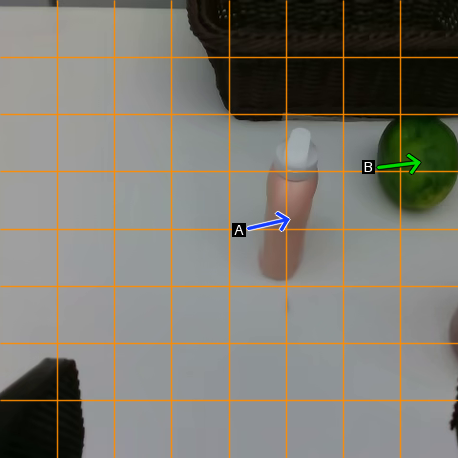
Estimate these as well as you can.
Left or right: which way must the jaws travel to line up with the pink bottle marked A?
right
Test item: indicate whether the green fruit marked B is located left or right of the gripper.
The green fruit marked B? right.
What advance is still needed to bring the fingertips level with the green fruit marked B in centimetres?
Around 32.5 centimetres to go.
